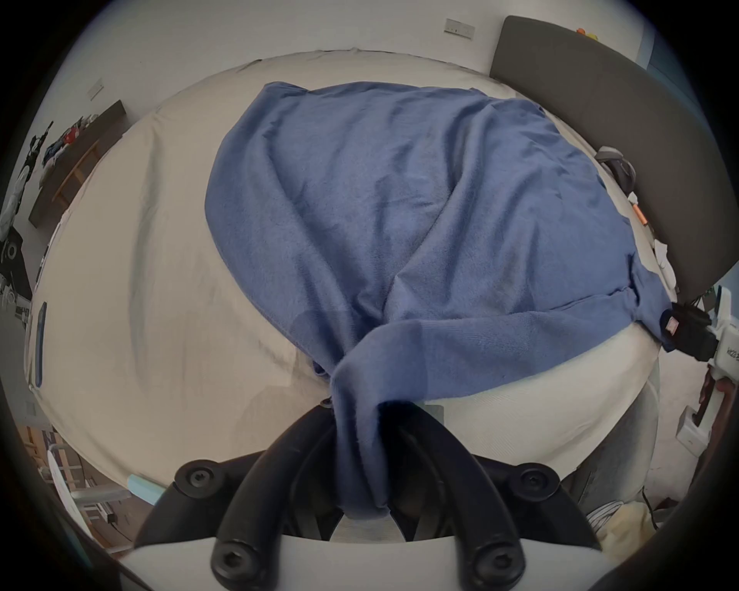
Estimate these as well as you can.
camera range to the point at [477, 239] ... 150 mm
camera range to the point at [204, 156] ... 163 mm
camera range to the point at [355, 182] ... 165 mm
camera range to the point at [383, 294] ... 138 mm
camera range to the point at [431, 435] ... 67 mm
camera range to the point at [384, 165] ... 169 mm
